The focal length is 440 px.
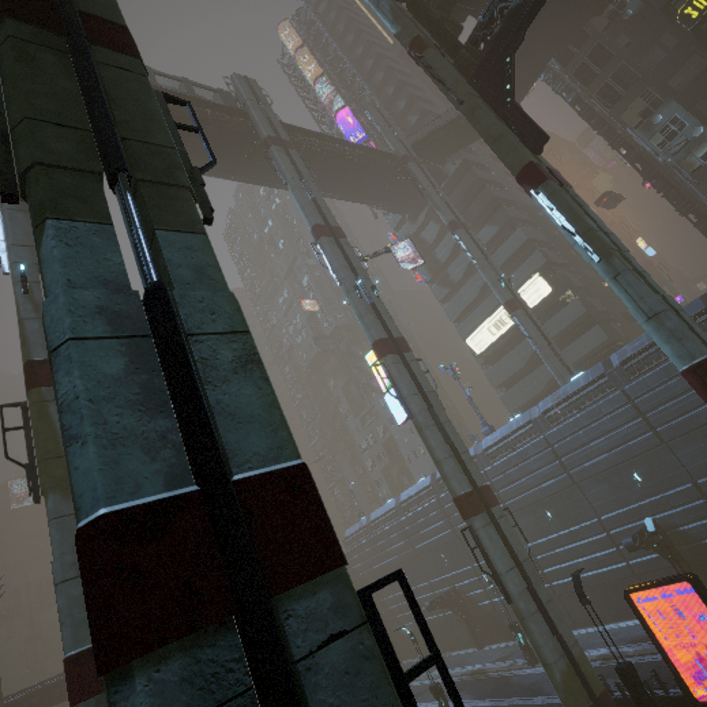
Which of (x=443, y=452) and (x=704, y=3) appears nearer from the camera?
(x=443, y=452)

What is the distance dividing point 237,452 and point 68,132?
198 inches

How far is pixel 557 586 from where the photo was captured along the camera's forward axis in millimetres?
29769

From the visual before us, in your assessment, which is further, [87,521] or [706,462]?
[706,462]

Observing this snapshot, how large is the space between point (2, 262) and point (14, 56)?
1283 cm

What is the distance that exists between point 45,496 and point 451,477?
52.1ft

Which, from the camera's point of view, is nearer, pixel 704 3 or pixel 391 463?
pixel 704 3

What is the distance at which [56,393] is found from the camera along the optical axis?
4.07 m

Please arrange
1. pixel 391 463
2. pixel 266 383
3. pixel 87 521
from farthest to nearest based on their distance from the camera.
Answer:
pixel 391 463 > pixel 266 383 > pixel 87 521

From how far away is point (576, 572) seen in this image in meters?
16.9

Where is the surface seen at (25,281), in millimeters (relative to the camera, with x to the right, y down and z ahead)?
(-11878, -2552, 15614)

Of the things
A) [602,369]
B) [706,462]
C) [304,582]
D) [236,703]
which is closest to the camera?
[236,703]

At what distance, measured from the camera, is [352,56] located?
199 ft

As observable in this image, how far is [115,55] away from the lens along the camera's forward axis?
7.66 meters

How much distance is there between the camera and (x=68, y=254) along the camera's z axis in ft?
15.8

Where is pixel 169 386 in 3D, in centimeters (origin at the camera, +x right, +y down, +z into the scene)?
(-192, 36, 448)

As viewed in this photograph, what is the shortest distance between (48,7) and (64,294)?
250 inches

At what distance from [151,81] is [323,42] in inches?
1548

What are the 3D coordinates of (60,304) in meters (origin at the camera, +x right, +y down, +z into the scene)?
(-2.96, -0.48, 4.36)

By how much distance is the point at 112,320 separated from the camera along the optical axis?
451cm

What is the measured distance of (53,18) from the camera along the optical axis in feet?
24.2

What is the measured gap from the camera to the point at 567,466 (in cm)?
2891

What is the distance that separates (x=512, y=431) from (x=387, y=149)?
123 feet
